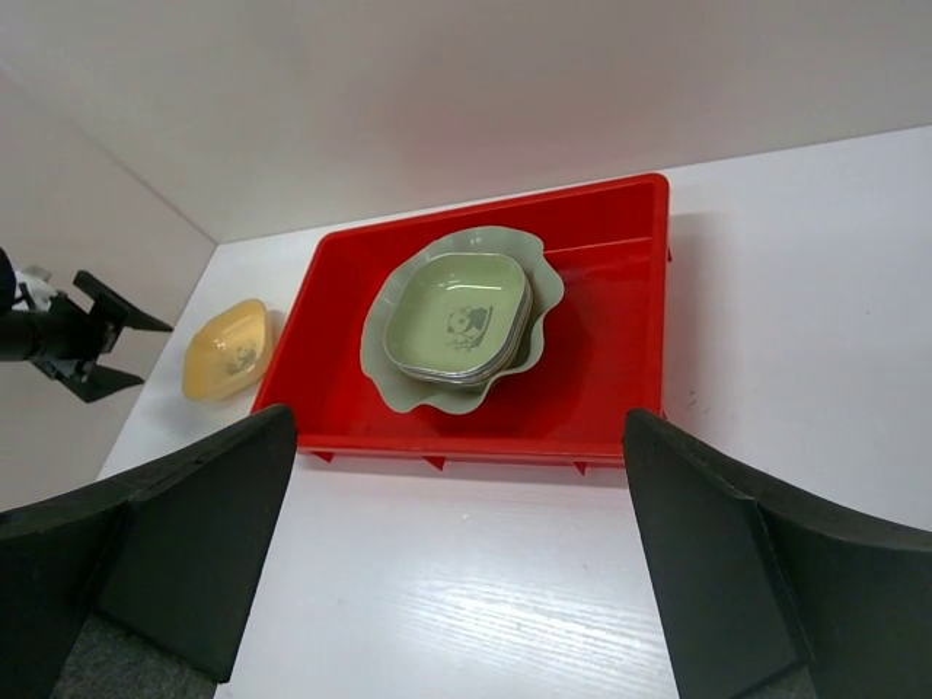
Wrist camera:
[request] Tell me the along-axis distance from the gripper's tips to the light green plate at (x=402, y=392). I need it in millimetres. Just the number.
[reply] 252
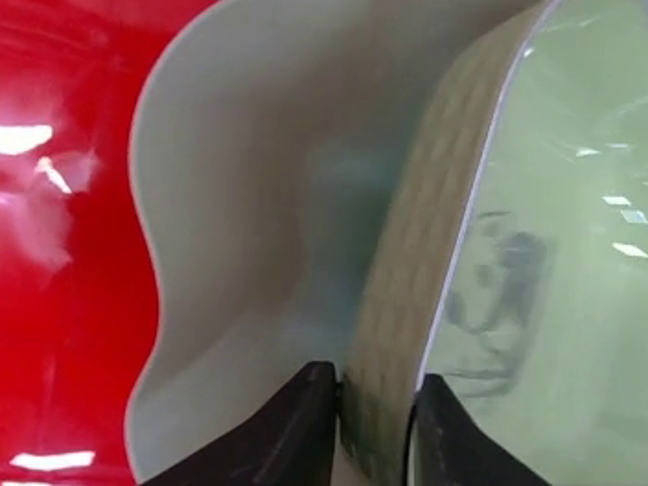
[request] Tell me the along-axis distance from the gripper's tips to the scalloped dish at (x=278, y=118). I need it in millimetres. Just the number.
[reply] 44
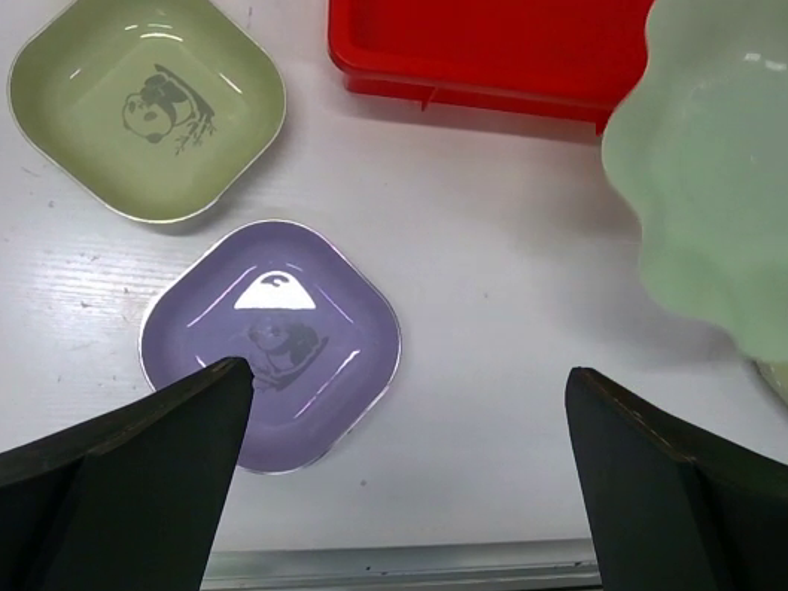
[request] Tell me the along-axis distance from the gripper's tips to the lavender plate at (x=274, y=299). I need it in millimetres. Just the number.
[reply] 178
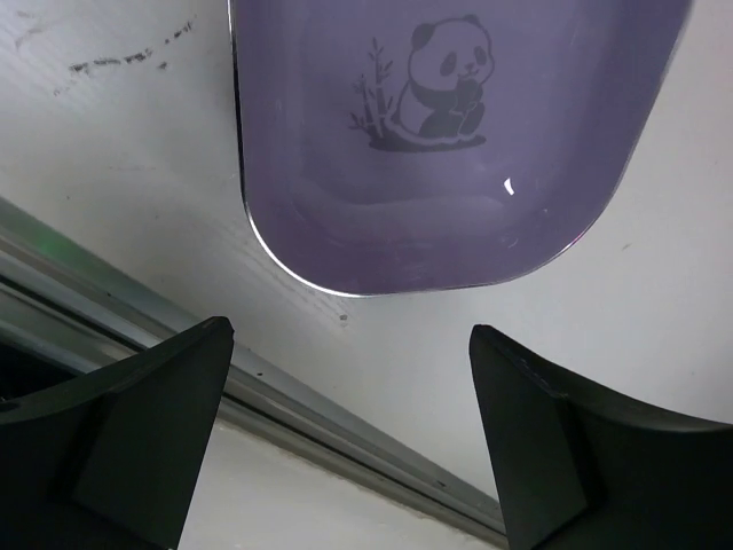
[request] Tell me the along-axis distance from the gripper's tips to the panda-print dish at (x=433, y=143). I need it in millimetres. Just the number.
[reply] 77
